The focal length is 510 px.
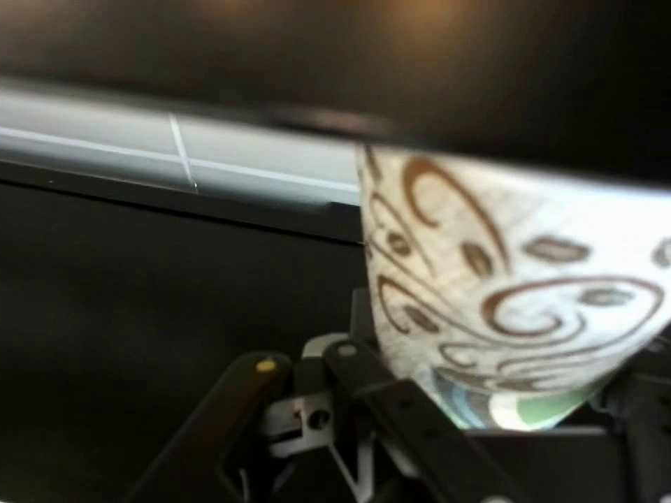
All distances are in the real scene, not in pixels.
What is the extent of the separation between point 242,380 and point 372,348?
3.4 cm

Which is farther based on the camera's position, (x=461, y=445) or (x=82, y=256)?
(x=82, y=256)

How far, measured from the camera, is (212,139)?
0.459m

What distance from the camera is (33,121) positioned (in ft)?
1.620

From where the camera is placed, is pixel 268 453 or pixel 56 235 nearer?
pixel 268 453

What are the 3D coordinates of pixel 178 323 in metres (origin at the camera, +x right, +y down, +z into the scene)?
(-0.113, 0.052, 0.380)

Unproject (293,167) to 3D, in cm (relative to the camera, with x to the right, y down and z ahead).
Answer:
(-3.7, -7.4, 45.6)

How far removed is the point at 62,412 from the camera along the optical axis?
1.091 ft

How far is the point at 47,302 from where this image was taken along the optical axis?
394 mm

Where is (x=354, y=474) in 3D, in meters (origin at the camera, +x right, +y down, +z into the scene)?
(0.004, 0.048, 0.110)

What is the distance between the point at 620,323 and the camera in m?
0.082

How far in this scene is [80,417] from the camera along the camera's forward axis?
0.330m

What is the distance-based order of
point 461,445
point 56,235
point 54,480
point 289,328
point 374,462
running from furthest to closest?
point 56,235, point 289,328, point 54,480, point 374,462, point 461,445

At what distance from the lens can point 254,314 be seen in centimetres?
38.6

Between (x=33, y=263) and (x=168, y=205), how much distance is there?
0.111m

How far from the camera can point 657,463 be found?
7.3cm

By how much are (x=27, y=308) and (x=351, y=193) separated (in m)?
0.265

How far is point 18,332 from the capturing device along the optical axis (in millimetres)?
376

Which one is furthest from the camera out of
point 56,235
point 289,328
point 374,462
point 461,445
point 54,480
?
point 56,235

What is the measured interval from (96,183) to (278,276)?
203 mm

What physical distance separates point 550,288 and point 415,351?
3.6cm

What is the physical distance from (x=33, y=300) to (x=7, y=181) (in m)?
0.154

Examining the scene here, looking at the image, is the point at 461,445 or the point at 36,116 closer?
the point at 461,445
